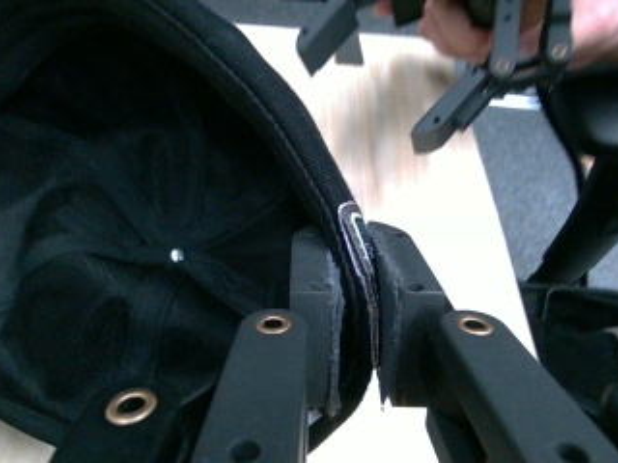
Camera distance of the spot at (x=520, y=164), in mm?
Roughly 1235 millimetres.
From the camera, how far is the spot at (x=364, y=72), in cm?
The spot at (x=364, y=72) sits about 32.3 centimetres away.
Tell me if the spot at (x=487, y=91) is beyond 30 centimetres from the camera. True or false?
False
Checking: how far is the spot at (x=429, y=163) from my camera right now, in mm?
I'd estimate 280 millimetres.
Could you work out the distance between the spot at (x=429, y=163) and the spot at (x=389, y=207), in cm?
5.0 centimetres
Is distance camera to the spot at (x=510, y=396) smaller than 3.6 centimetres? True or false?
False
